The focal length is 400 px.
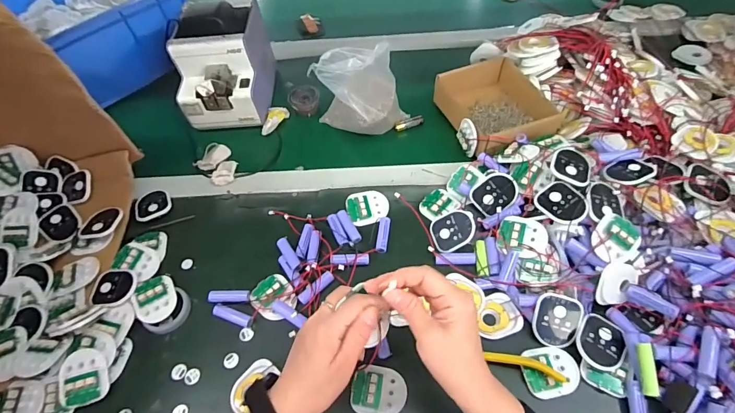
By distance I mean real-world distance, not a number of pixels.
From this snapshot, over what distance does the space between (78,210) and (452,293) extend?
1.811 ft

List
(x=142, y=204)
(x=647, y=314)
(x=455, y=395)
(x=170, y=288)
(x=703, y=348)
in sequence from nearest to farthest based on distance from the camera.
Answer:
(x=455, y=395)
(x=703, y=348)
(x=647, y=314)
(x=170, y=288)
(x=142, y=204)

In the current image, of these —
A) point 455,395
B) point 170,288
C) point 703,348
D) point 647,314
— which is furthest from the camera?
point 170,288

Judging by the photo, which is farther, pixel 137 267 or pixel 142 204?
pixel 142 204

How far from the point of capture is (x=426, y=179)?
0.587 meters

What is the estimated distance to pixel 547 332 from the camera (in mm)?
448

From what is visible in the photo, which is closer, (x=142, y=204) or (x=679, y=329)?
(x=679, y=329)

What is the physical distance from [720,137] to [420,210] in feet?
1.352

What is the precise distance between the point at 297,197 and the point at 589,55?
1.621 ft

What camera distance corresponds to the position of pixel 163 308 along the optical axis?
0.492m

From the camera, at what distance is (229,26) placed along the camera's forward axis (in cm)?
61.8

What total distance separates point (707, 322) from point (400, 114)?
475 mm

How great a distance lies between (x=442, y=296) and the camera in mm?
338

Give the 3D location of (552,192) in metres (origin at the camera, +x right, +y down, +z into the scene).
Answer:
(0.230, -0.018, 0.499)

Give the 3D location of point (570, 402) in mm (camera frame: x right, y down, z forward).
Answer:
(211, 204, 415)

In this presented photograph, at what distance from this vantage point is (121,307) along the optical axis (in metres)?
0.490

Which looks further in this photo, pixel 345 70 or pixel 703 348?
pixel 345 70

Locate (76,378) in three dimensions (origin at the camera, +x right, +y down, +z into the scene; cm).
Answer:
(-32.0, 19.0, 44.1)

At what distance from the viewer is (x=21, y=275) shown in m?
0.515

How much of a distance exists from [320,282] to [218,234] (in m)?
0.180

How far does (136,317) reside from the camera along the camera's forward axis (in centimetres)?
48.7

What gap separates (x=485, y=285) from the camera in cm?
47.8

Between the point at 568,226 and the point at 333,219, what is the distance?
0.294 m
